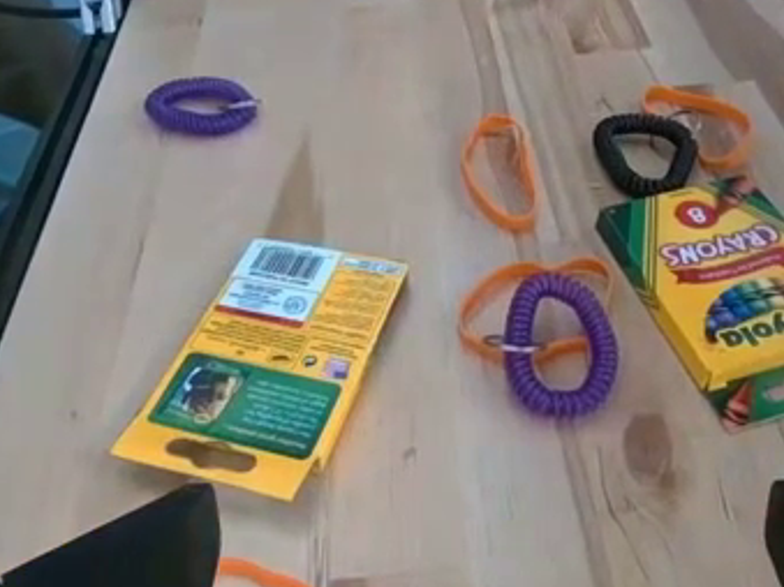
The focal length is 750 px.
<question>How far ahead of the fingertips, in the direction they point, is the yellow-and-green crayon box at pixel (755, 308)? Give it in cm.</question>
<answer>17.8 cm</answer>
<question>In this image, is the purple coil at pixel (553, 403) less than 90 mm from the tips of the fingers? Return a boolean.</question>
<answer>false</answer>
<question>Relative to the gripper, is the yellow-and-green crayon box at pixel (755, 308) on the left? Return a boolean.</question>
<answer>false</answer>
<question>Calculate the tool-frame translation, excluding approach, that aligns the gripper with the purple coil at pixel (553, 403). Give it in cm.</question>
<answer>right: 3.0 cm, down: 4.6 cm</answer>
